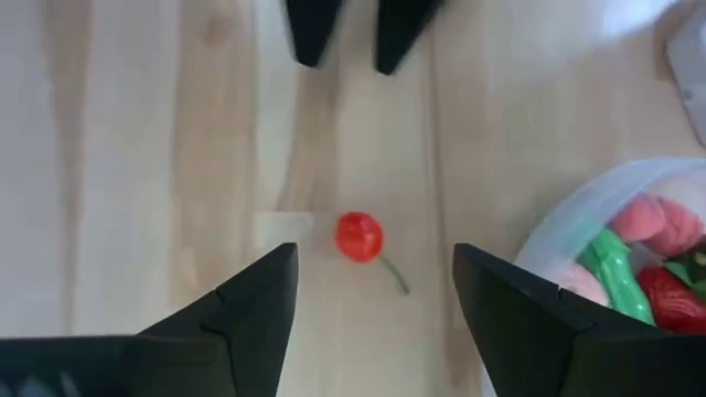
Only counting the approach direction, the small red cherry seen at [359, 236] is forward of the fingertip plane by 5.0 cm.
The left/right displacement of the small red cherry seen at [359, 236] relative to the tool tip is 0.7 cm left.
